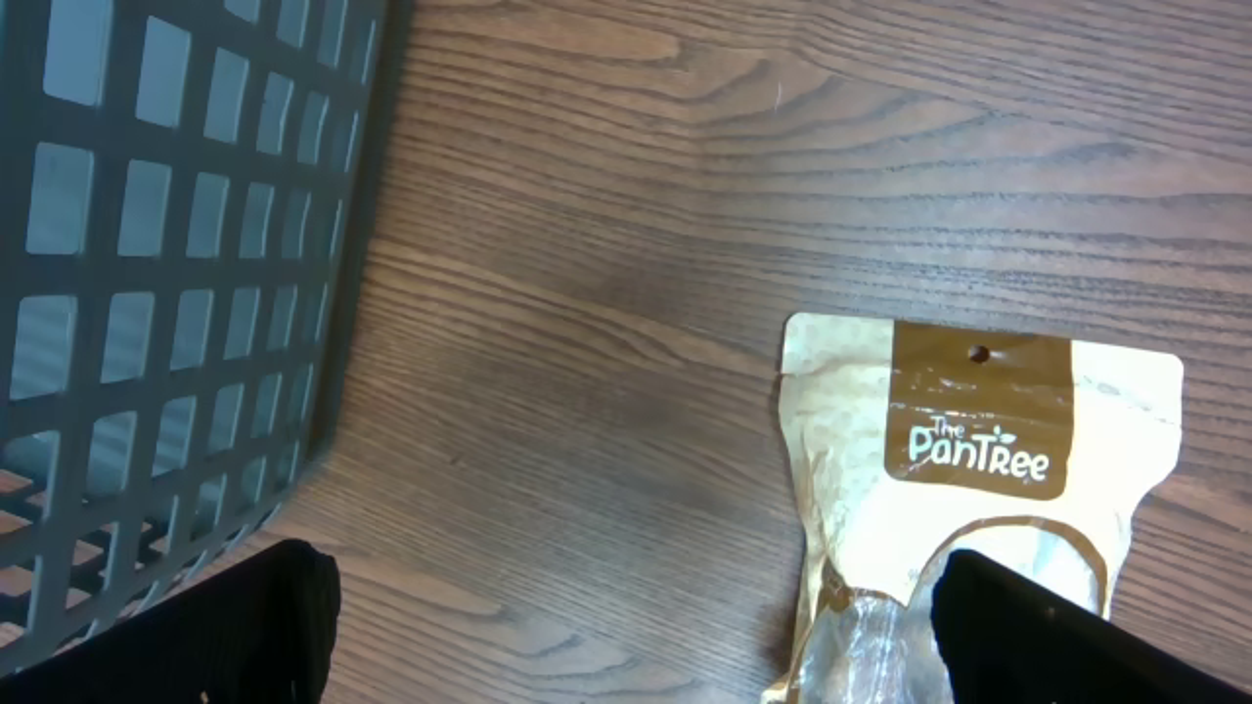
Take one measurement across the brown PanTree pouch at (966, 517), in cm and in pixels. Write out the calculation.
True size: about 13.1 cm
Edges: (799, 508), (1129, 526)
Apparent size = sqrt((1129 - 799)^2 + (526 - 508)^2) = 330 px
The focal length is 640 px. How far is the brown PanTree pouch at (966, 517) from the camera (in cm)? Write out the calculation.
Depth = focal length * true size / apparent size = 640 * 13.1 / 330 = 25.4 cm
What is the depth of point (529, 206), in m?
0.298
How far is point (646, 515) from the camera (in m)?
0.303
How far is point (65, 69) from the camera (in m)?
0.141
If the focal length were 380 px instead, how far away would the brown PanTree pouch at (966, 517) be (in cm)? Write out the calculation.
Depth = focal length * true size / apparent size = 380 * 13.1 / 330 = 15.1 cm
